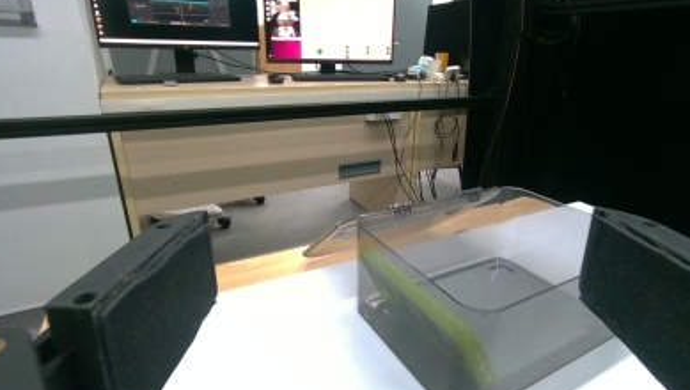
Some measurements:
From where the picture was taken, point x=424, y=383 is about 12 inches away.
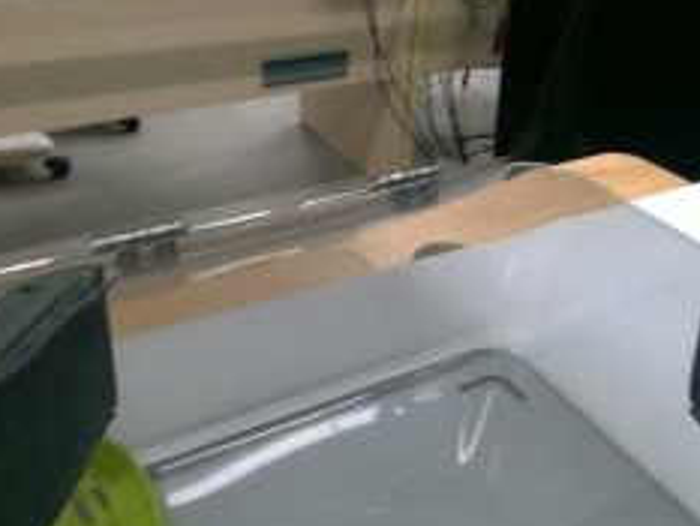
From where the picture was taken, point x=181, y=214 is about 64 inches away.
